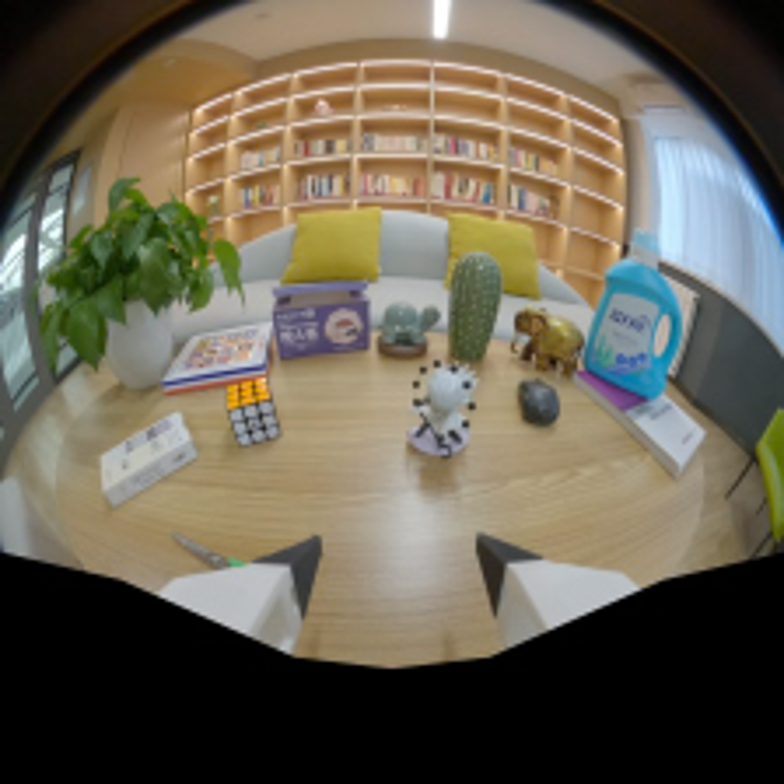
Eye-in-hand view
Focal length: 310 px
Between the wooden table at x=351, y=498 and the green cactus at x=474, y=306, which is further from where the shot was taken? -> The green cactus
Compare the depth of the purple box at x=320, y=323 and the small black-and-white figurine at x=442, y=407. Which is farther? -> The purple box
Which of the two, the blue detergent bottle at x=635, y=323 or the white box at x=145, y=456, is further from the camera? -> The blue detergent bottle
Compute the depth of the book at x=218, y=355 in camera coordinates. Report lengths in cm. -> 46.1cm
